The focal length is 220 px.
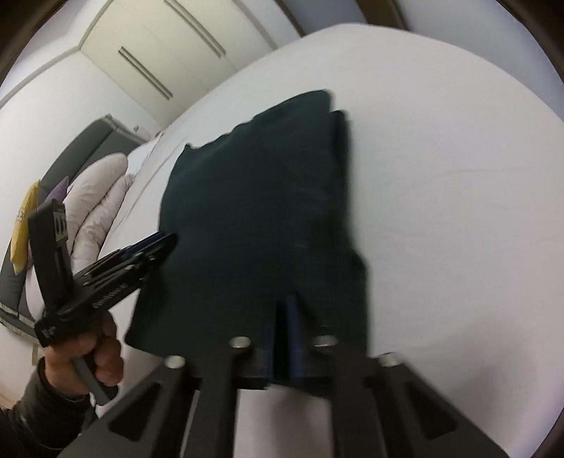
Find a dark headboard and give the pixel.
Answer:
[88, 148]

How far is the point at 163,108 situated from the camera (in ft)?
6.81

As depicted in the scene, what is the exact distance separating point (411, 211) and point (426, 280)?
0.04 metres

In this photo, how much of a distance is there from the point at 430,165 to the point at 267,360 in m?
0.14

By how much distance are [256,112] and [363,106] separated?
22.3 cm

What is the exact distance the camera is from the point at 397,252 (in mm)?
101

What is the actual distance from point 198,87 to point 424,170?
274.3 centimetres

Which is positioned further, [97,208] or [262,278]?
[97,208]

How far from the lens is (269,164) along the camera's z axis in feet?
0.55

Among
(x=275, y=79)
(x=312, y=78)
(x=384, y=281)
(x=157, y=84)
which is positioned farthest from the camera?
(x=157, y=84)

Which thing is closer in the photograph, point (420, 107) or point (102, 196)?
point (420, 107)

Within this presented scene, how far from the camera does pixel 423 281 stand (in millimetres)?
87

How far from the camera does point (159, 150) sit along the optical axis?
0.89 metres

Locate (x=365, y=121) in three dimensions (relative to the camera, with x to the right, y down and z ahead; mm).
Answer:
(74, -109, 161)

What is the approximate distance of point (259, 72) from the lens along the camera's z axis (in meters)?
0.59

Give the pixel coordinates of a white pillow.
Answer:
[94,200]

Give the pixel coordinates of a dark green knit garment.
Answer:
(254, 194)

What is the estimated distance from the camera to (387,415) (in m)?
0.05

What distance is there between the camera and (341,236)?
11.6 centimetres

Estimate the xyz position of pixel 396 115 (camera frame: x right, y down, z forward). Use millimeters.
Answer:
(97, -109, 143)
